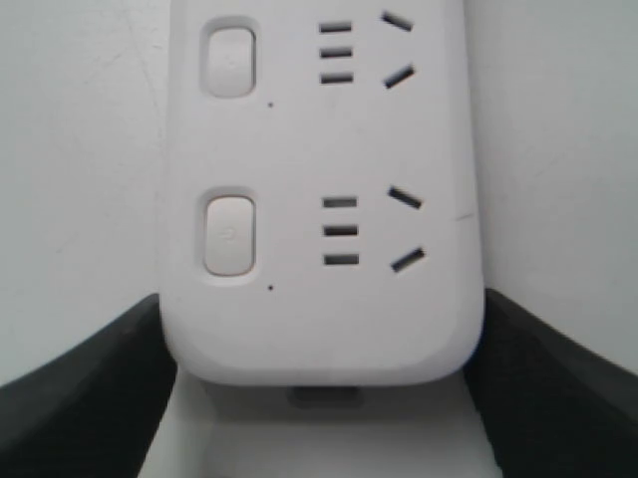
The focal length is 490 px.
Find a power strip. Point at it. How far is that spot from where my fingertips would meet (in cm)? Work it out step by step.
Where the fingertips would meet: at (324, 347), depth ~ 12.0 cm
Power strip: at (320, 256), depth ~ 9.5 cm
Ahead = object depth - fingertip depth = 9.5 - 12.0 = -2.5 cm
Right of the fingertips ~ -0.1 cm
Down from the fingertips ~ -2.4 cm
Distance = sqrt(ahead**2 + right**2 + down**2) = sqrt((-2.5)**2 + (-0.1)**2 + (-2.4)**2) = 3.5 cm
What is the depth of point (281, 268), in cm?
9.5
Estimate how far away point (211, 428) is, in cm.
9.6
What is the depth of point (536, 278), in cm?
12.9
